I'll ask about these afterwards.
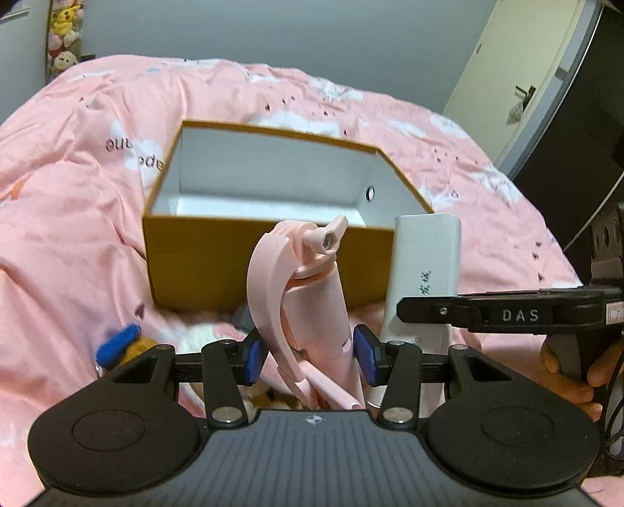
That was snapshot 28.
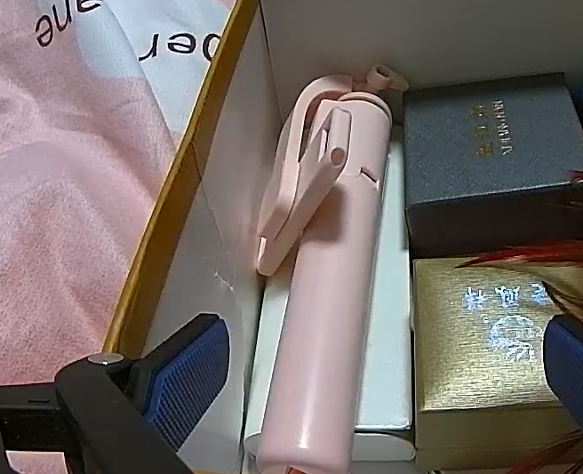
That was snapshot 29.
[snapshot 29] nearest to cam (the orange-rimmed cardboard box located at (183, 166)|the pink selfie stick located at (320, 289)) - The orange-rimmed cardboard box.
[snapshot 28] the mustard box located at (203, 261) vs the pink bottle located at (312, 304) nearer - The pink bottle.
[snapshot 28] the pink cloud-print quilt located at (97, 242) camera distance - 0.22 metres.
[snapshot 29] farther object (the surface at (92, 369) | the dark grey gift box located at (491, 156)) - The dark grey gift box located at (491, 156).
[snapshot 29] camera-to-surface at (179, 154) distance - 0.19 metres.
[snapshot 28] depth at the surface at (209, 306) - 0.27 metres.
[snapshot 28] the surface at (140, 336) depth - 0.19 metres.
